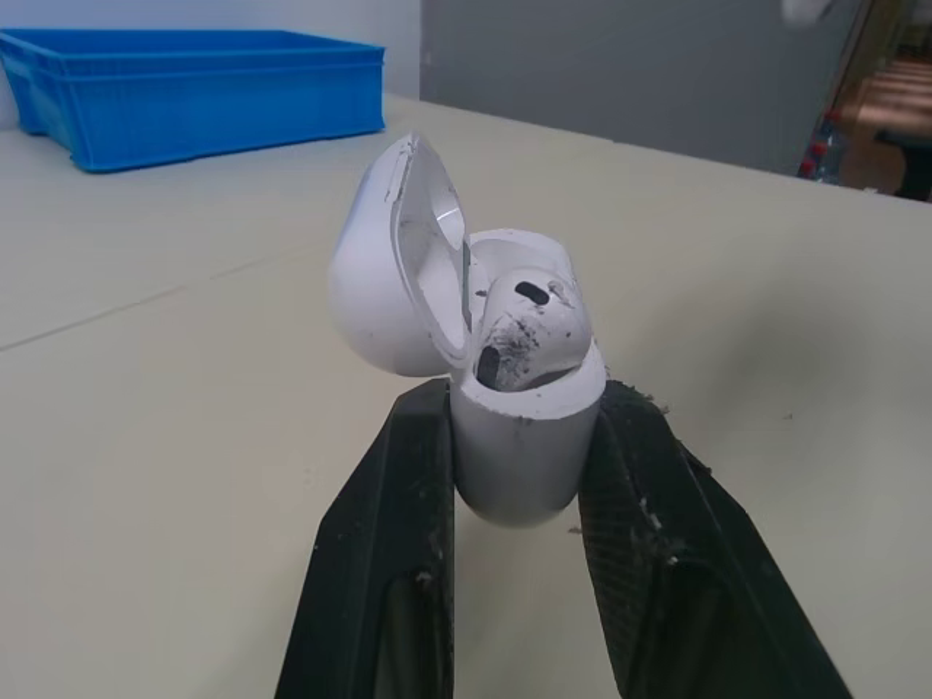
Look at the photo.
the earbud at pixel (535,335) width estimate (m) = 0.014
